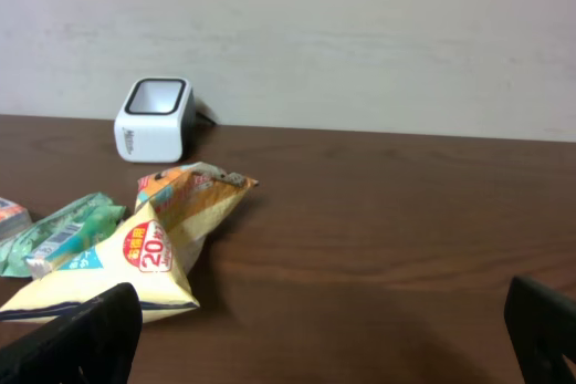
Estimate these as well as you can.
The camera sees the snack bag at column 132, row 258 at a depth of 0.228 m.
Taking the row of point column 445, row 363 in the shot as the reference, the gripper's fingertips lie above it.
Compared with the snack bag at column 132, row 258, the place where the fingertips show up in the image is lower.
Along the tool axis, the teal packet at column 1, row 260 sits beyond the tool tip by 0.165 m.
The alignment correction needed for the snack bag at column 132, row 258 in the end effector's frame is 0.119 m left and 0.067 m down.
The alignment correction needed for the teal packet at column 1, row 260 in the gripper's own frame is 0.260 m left and 0.108 m down.
